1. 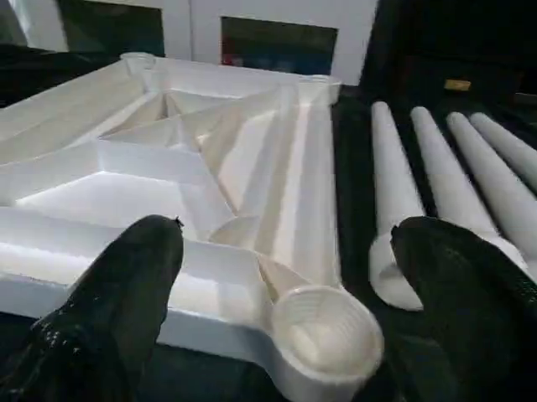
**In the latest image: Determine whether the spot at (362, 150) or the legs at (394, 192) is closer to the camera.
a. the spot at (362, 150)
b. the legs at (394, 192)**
b

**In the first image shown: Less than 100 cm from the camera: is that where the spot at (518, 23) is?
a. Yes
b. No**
a

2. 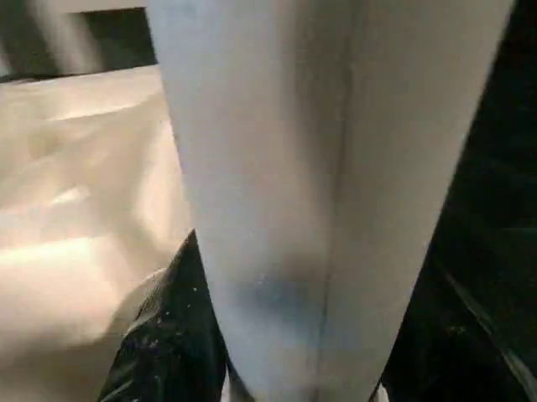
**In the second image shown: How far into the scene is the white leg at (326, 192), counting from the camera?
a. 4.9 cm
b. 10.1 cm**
a

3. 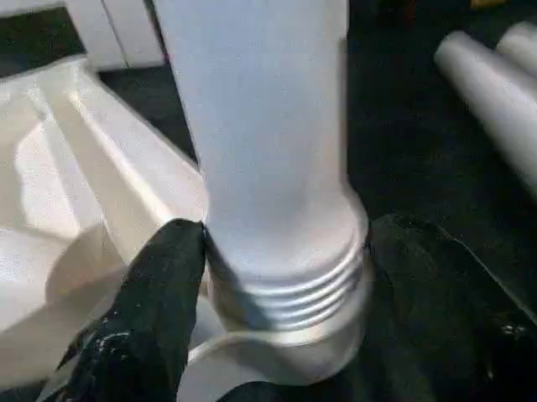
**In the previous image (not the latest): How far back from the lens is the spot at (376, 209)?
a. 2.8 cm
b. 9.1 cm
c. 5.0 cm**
c

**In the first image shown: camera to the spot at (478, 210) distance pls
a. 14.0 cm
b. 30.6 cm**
b

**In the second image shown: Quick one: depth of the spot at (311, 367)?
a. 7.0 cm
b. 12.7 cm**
a

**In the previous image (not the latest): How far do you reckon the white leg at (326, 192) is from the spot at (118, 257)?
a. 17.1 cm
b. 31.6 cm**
a

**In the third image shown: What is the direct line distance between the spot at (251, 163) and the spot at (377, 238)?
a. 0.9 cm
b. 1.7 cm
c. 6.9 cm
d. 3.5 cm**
d

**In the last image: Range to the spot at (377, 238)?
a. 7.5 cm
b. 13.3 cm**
a

